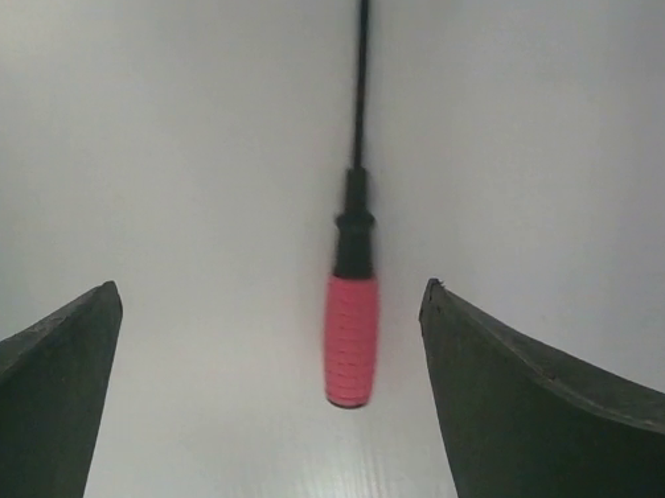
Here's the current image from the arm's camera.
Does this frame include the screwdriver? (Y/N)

Y

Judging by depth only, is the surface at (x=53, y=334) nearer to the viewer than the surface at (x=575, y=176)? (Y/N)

Y

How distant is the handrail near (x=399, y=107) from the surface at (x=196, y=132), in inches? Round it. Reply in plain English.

I don't see any handrail in this image.

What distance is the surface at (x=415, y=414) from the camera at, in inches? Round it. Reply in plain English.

Its depth is about 10 inches.

